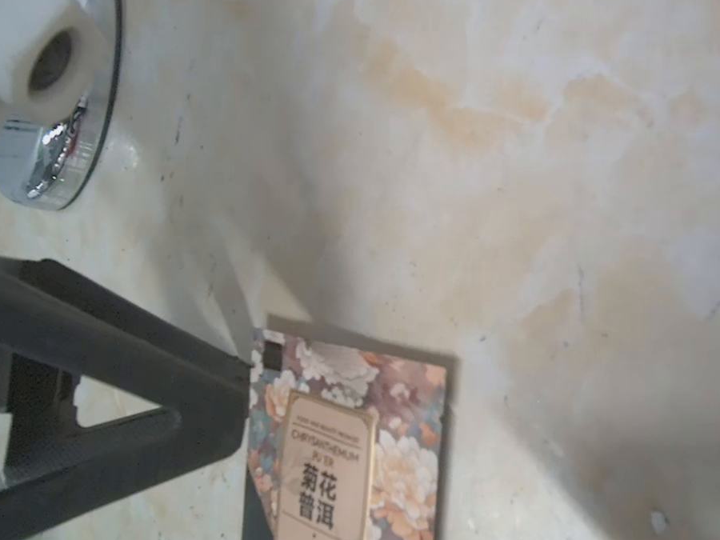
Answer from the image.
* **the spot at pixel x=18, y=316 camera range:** 12.3 centimetres.
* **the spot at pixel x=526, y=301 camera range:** 11.9 centimetres.
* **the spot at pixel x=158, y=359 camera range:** 13.7 centimetres.
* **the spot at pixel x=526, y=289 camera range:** 12.0 centimetres.
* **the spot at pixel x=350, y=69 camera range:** 16.5 centimetres.
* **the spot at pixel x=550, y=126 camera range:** 11.7 centimetres.
